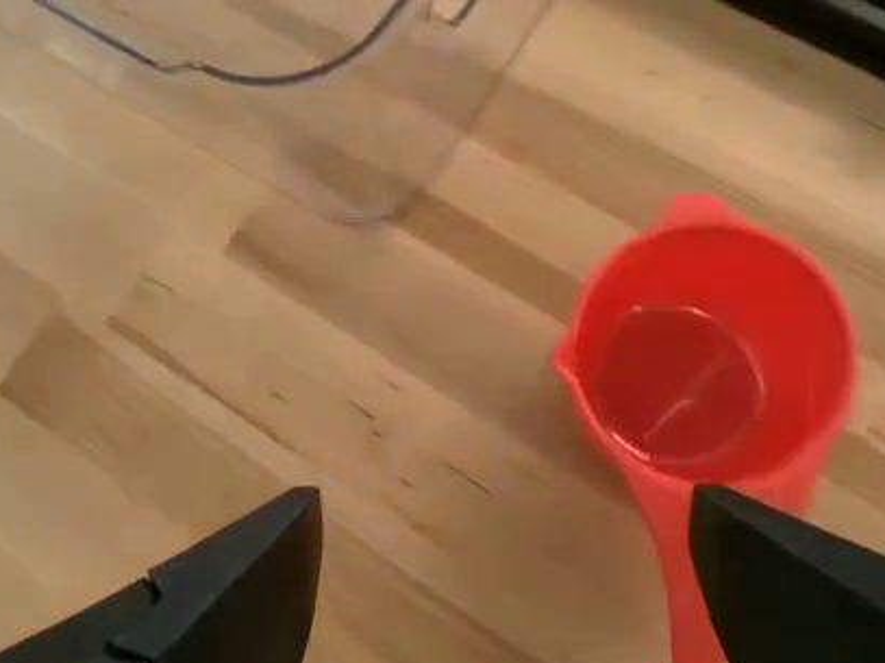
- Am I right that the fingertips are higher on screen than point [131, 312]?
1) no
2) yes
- 1)
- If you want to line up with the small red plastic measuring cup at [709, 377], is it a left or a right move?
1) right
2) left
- 1)
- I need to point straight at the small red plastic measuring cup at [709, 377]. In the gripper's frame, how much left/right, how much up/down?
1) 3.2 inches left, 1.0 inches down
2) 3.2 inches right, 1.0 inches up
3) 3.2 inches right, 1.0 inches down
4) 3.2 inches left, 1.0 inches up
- 3)
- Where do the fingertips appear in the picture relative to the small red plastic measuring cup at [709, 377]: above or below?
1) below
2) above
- 1)
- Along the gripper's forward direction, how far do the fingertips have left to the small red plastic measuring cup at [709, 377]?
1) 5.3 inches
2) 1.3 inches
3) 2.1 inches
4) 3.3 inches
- 1)
